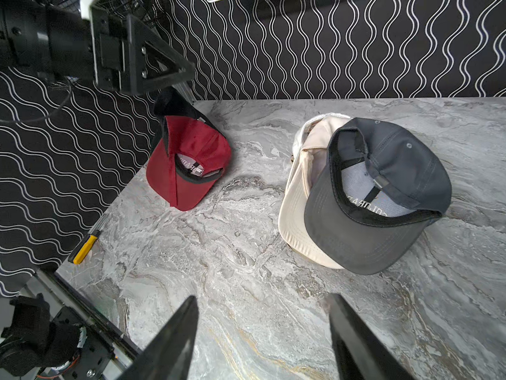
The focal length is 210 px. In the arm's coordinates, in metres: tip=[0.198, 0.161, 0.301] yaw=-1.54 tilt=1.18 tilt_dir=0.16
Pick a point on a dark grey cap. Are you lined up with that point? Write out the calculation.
Dark grey cap: at (392, 184)
Going straight down, the gripper lands at: (321, 356)
Gap right in the picture ≈ 0.159 m
Gap up in the picture ≈ 0.219 m
Picture right, in the arm's axes = (cos(yaw), sin(yaw)) = (cos(-1.54), sin(-1.54)) = (0.031, -1.000)
Picture up, in the arm's axes = (-sin(yaw), cos(yaw)) = (1.000, 0.031)
Move = gap right × picture right + gap up × picture up = 0.159 × (0.031, -1.000) + 0.219 × (1.000, 0.031) = (0.224, -0.152) m
Target = tip + move = (0.198, 0.161) + (0.224, -0.152) = (0.422, 0.009) m
Length of the move = √(0.224² + (-0.152)²) = 0.271 m
Lined up (within 0.02 m)? 0.271 ≥ 0.02, so no
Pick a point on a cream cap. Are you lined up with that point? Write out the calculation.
Cream cap: at (299, 197)
Going straight down, the gripper lands at: (321, 356)
Gap right in the picture ≈ 0.000 m
Gap up in the picture ≈ 0.204 m
Picture right, in the arm's axes = (cos(yaw), sin(yaw)) = (cos(-1.54), sin(-1.54)) = (0.031, -1.000)
Picture up, in the arm's axes = (-sin(yaw), cos(yaw)) = (1.000, 0.031)
Move = gap right × picture right + gap up × picture up = 0.000 × (0.031, -1.000) + 0.204 × (1.000, 0.031) = (0.204, 0.006) m
Target = tip + move = (0.198, 0.161) + (0.204, 0.006) = (0.402, 0.167) m
Length of the move = √(0.204² + 0.006²) = 0.204 m
Lined up (within 0.02 m)? 0.204 ≥ 0.02, so no
